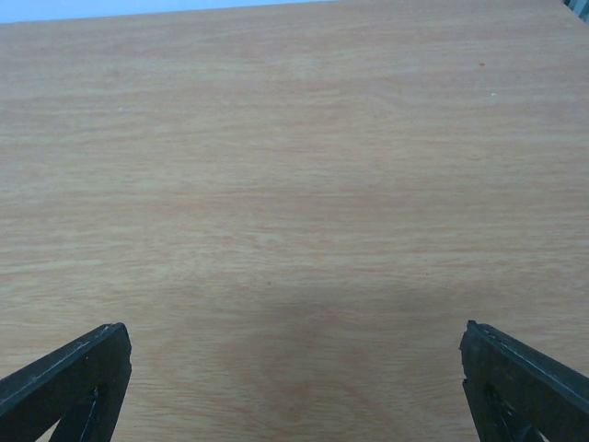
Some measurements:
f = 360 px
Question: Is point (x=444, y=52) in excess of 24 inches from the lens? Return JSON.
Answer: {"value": false}

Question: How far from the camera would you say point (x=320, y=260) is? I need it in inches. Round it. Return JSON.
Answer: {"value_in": 7}

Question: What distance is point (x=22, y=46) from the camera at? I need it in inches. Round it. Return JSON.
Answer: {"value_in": 14}

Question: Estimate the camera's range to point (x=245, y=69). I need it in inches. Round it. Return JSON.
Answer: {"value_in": 12}

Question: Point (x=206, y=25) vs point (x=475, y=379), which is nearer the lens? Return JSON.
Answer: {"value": "point (x=475, y=379)"}

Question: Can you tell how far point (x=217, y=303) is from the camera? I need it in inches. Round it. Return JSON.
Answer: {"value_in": 7}

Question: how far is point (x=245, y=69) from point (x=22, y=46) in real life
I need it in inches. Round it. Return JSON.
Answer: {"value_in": 9}

